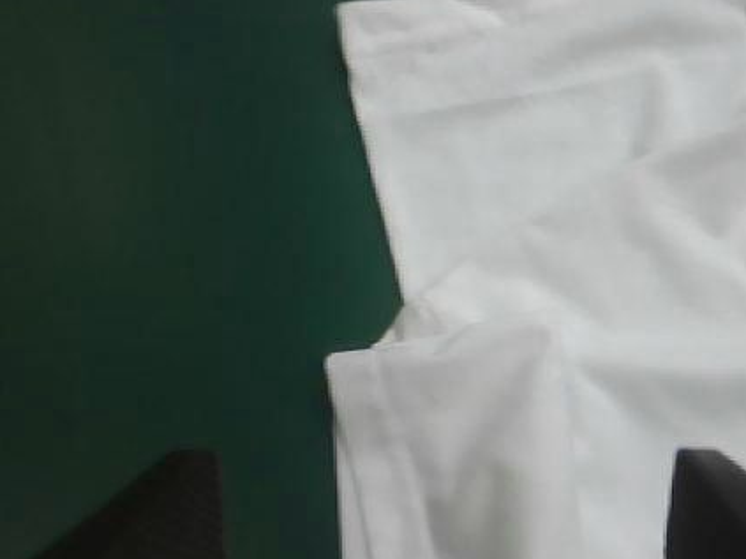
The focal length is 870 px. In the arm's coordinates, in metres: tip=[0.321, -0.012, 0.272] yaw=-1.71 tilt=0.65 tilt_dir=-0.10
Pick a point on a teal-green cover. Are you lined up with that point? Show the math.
Teal-green cover: pixel (97, 166)
Going straight down, the gripper lands at: (469, 527)
Offset right in the picture ≈ -0.145 m
Offset up in the picture ≈ 0.146 m
Picture right, in the arm's axes = (cos(yaw), sin(yaw)) = (cos(-1.71), sin(-1.71)) = (-0.139, -0.990)
Picture up, in the arm's axes = (-sin(yaw), cos(yaw)) = (0.990, -0.139)
Move = offset right * picture right + offset up * picture up = -0.145 * (-0.139, -0.990) + 0.146 * (0.990, -0.139) = (0.165, 0.123) m
New position = tip + move = (0.321, -0.012) + (0.165, 0.123) = (0.486, 0.111) m
Distance to move = sqrt(0.165^2 + 0.123^2) = 0.206 m
Lined up (within 0.02 m)? 0.206 >= 0.02, so no
